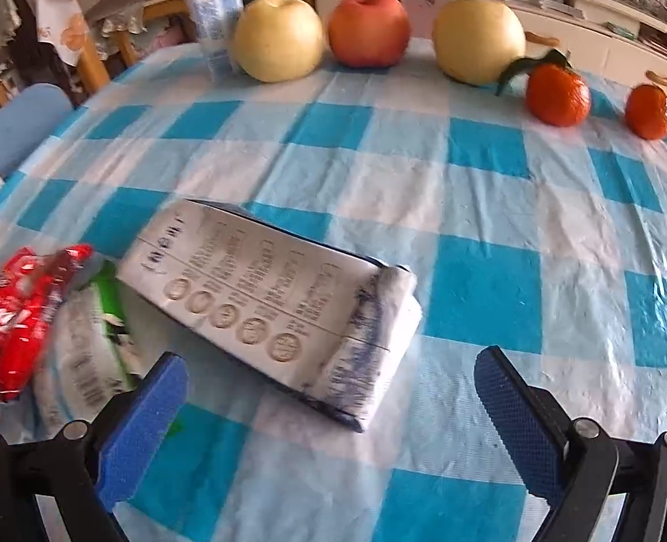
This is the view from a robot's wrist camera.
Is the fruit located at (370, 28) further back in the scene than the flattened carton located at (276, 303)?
yes
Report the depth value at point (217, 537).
4.2 inches
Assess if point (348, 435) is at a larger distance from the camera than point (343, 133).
no
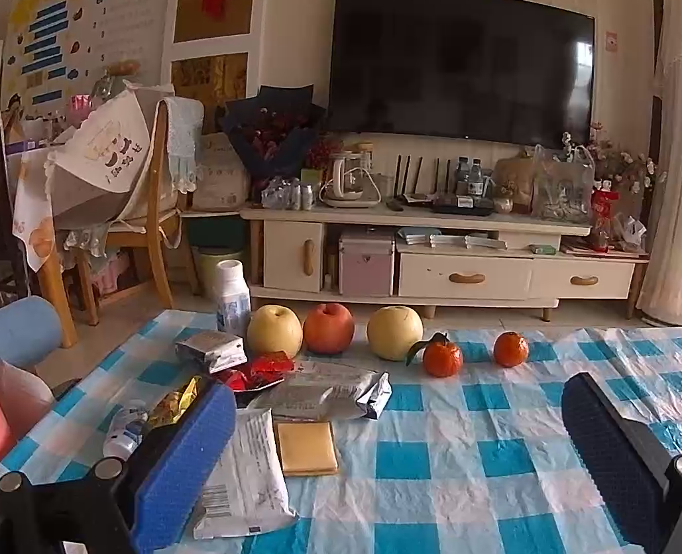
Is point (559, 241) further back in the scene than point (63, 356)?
yes
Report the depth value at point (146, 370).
21.0 inches
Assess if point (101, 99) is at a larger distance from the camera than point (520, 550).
yes
